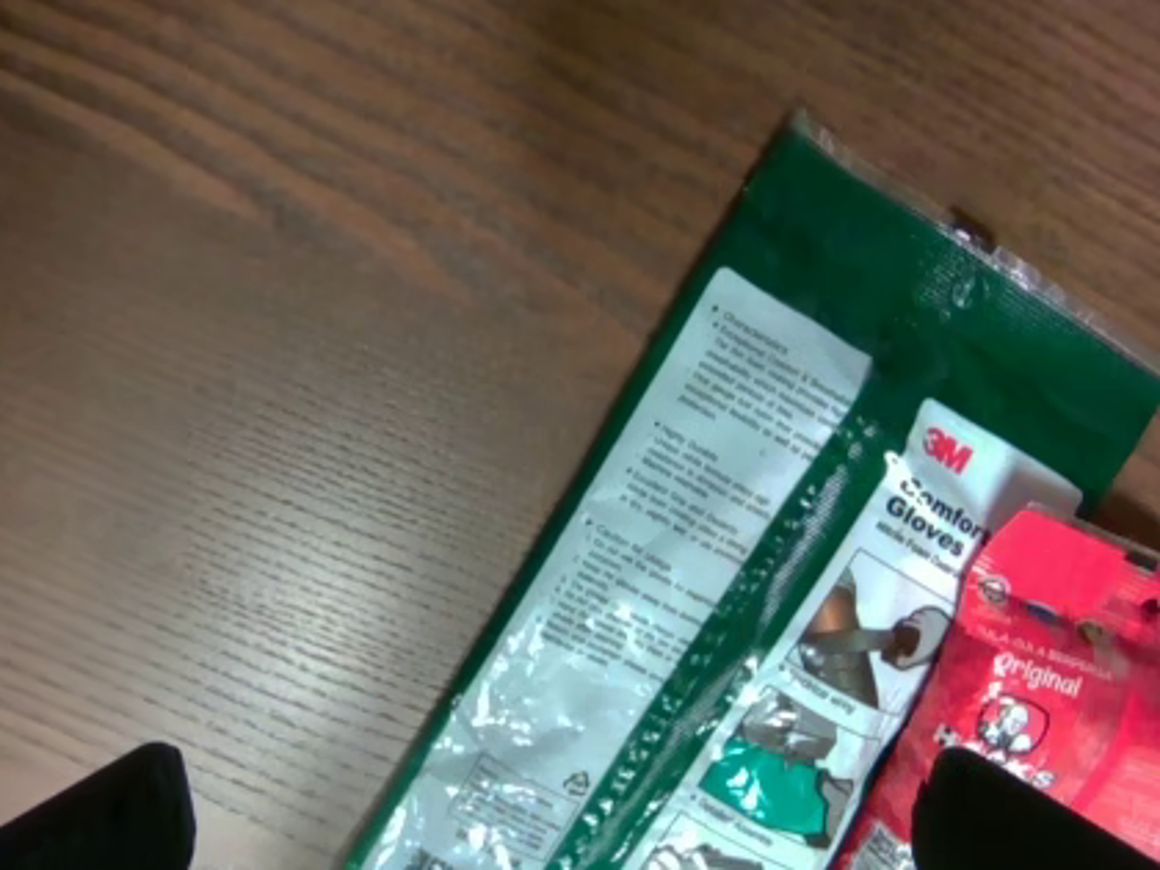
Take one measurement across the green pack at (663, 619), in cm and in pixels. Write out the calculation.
True span ≈ 12.0 cm
Edges: (539, 539), (877, 758)
Span in pixels = sqrt((877 - 539)^2 + (758 - 539)^2) = 403 px
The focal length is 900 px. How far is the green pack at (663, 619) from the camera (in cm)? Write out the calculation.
Distance from the camera = focal length * true span / span in pixels = 900 * 12.0 / 403 = 26.8 cm
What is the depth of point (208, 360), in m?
0.254
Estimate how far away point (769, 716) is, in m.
0.264
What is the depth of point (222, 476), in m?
0.261
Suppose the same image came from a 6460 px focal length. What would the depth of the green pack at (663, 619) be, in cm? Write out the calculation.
Distance from the camera = focal length * true span / span in pixels = 6460 * 12.0 / 403 = 192.4 cm
